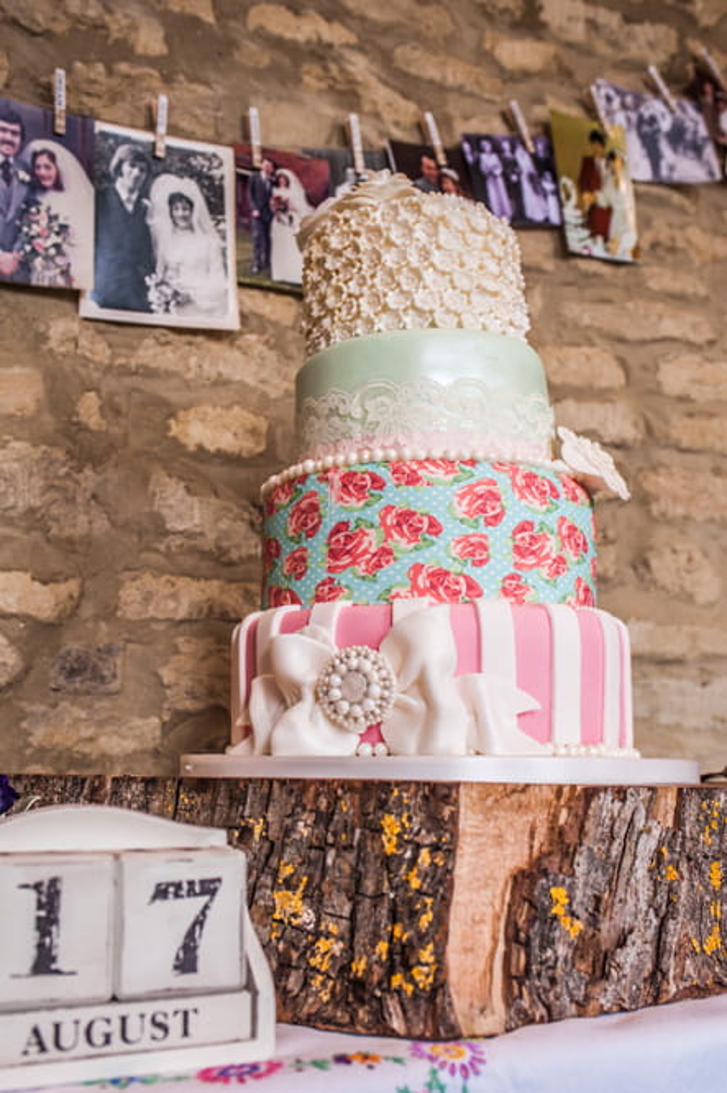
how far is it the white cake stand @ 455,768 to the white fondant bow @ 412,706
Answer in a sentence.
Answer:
The distance separating the white cake stand @ 455,768 and the white fondant bow @ 412,706 is roughly 7.4 cm.
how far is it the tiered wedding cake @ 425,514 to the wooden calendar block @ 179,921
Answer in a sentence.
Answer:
The distance separating the tiered wedding cake @ 425,514 and the wooden calendar block @ 179,921 is roughly 38.8 cm.
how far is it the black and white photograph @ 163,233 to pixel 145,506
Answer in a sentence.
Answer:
The distance separating the black and white photograph @ 163,233 and pixel 145,506 is roughly 28.9 cm.
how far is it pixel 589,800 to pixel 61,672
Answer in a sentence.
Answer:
The distance separating pixel 589,800 and pixel 61,672 is roughly 72.5 cm.
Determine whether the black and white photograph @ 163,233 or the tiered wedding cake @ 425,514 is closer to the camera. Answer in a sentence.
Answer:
Looking at the black and white photograph @ 163,233 and the tiered wedding cake @ 425,514, the camera sits closer to the tiered wedding cake.
